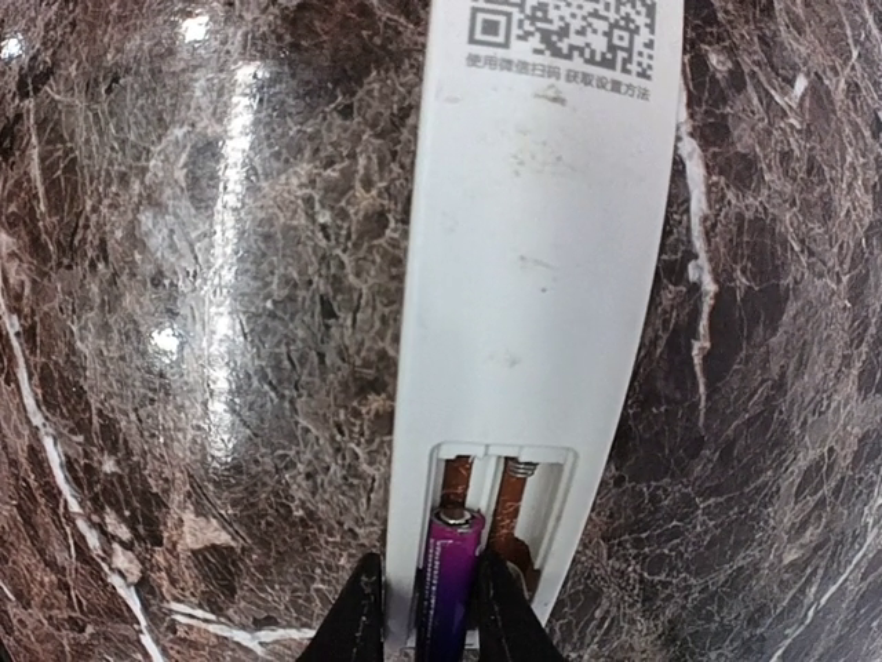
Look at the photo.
Suppose I flip the picture like a mirror. Where does the QR code land relative to the purple battery at 455,527: right or left? left
After rotating the photo 90 degrees clockwise, is the QR code lower or higher than the purple battery at 455,527? lower
Viewed upside down, would the purple battery at 455,527 look higher in the photo than the QR code? yes
Plotting raw top-origin pixel (x, y) centers on a standard y-up chart, which point sits nearer the chart's bottom, the QR code or the purple battery at 455,527? the QR code
